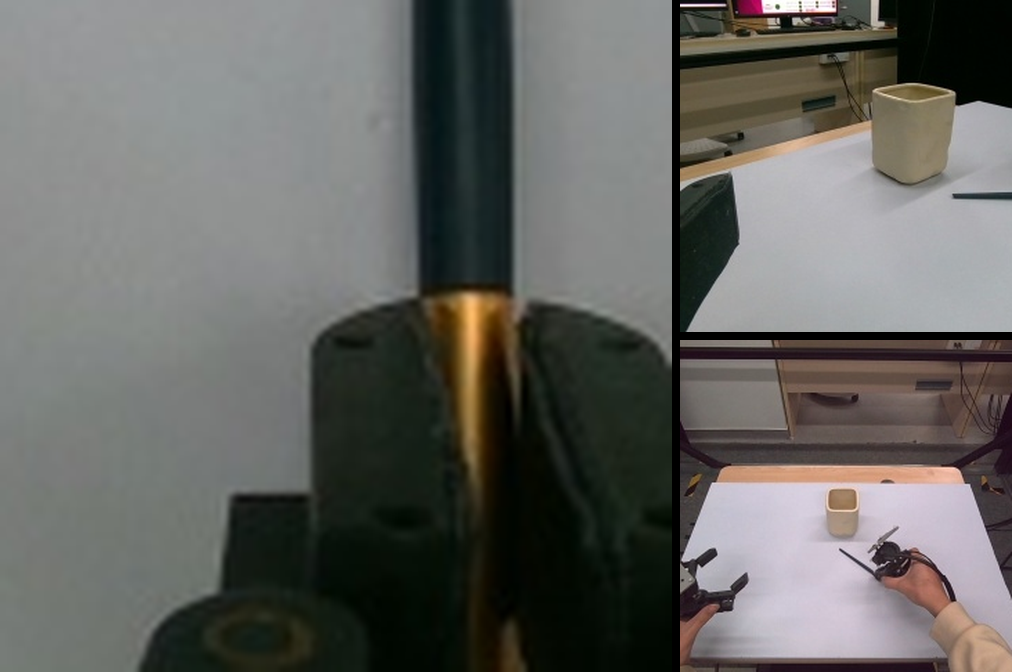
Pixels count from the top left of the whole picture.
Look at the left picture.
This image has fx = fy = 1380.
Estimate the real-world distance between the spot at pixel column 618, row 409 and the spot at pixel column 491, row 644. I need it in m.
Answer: approx. 0.018 metres
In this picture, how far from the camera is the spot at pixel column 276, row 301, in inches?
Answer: approx. 4.5 inches
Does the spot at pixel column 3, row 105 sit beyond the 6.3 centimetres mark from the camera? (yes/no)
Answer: yes
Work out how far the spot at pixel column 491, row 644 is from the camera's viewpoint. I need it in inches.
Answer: approx. 3.4 inches
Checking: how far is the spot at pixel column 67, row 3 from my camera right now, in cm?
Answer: approx. 11.8 centimetres
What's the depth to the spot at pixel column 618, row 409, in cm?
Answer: approx. 8.2 centimetres
